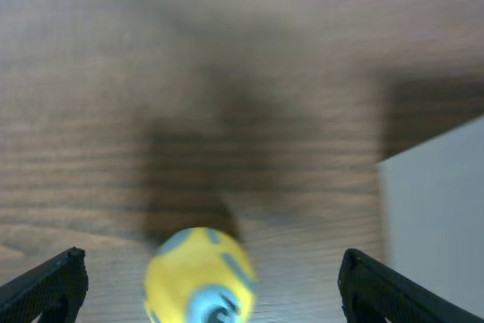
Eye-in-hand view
Operator: Find: distance between gripper tips and the rounded yellow toy @ (201, 274). Round it.
Robot: 3 centimetres
